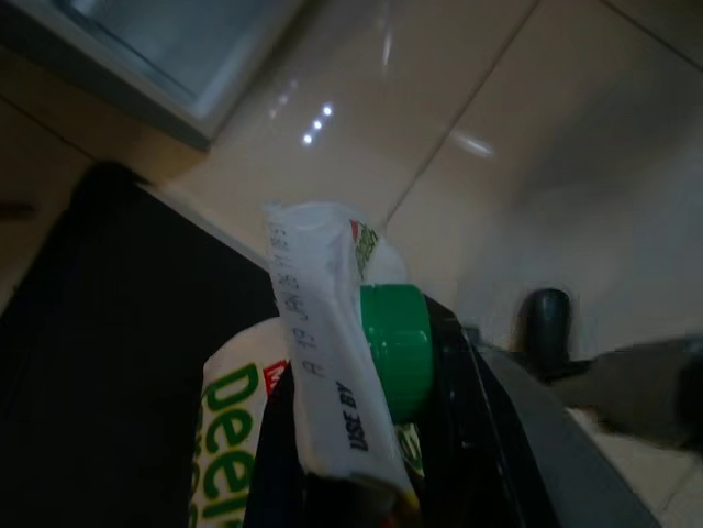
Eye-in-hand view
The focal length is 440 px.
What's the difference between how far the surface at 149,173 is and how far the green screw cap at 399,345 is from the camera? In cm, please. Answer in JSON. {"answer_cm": 52.8}
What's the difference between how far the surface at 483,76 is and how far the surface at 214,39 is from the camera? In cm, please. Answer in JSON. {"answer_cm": 13.8}
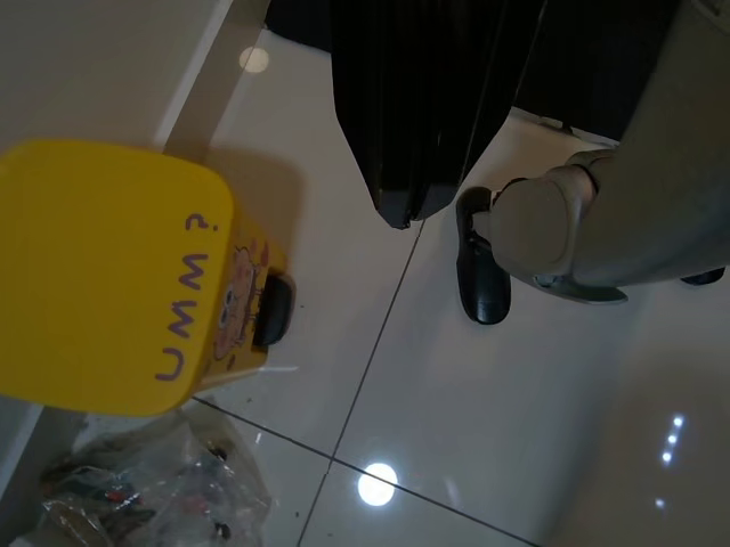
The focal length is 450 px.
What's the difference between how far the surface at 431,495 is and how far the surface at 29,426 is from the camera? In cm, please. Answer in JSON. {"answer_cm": 9.6}
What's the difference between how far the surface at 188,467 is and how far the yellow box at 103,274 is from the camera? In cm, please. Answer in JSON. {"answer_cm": 19.2}
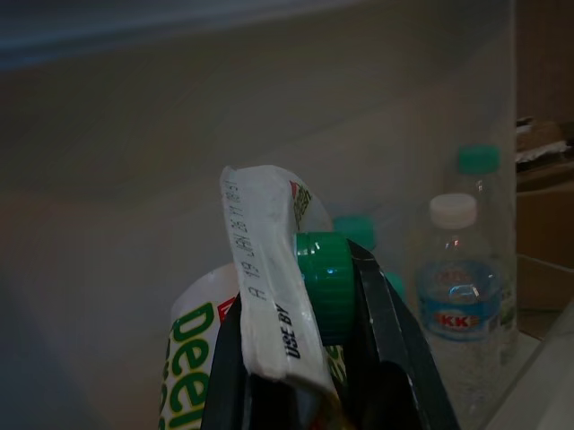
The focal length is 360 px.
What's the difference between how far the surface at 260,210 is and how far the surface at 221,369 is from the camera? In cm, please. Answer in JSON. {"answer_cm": 2.2}
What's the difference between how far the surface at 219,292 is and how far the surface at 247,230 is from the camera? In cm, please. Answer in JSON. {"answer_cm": 3.9}
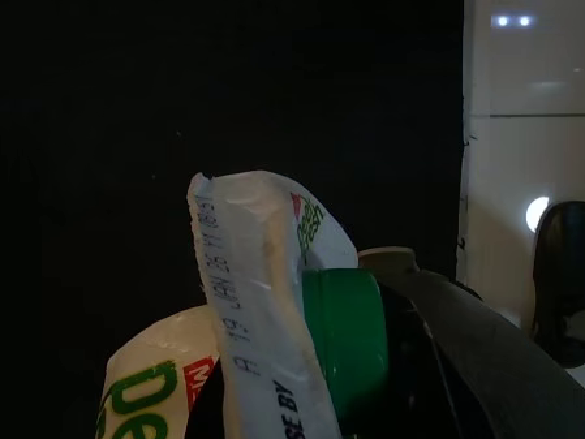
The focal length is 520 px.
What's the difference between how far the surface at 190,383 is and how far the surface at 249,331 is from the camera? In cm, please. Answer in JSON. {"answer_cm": 4.4}
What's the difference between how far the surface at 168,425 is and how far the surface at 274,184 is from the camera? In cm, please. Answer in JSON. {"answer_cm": 2.0}
